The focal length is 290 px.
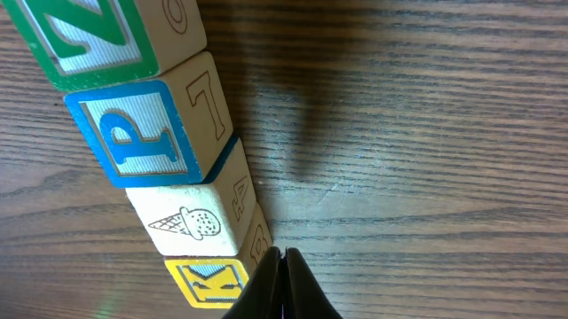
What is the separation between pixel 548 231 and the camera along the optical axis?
11.0 centimetres

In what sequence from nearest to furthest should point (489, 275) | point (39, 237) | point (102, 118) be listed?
point (102, 118)
point (489, 275)
point (39, 237)

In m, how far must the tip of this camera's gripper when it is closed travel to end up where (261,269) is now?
0.021

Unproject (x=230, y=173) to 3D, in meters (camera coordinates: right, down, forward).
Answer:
(-0.016, 0.005, 0.093)

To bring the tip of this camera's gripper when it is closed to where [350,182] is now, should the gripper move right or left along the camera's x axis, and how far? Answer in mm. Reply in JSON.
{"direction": "right", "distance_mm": 26}

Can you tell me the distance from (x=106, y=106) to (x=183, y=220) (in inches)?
1.55

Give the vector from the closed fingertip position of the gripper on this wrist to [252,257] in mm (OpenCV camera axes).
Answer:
(-11, 2, 12)

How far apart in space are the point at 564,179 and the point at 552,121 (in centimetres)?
2.5

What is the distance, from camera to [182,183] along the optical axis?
81mm

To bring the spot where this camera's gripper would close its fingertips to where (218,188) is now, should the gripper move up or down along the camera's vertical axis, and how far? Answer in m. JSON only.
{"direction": "up", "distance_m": 0.026}

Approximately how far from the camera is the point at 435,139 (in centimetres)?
9.6

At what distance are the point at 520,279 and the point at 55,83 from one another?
0.184 m

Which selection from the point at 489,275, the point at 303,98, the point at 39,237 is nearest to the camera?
the point at 303,98

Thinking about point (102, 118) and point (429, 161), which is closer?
point (102, 118)

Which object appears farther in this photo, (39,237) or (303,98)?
(39,237)

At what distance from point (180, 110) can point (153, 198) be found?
0.104 ft

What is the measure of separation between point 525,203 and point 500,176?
0.055ft

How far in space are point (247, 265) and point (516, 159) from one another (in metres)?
0.099

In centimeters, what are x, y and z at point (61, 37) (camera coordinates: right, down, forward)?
(-4.8, -2.6, 6.2)

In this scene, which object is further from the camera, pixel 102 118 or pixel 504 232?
pixel 504 232

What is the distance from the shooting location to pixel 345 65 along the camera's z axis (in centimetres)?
8.7

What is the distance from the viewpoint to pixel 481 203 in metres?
0.107

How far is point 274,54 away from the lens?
88mm

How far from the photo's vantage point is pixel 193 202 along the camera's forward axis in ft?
0.280

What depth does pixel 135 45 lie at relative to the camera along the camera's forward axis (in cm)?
6.2

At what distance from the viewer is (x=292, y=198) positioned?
0.118 meters

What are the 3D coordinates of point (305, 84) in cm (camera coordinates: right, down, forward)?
(0.8, -2.4, 9.2)
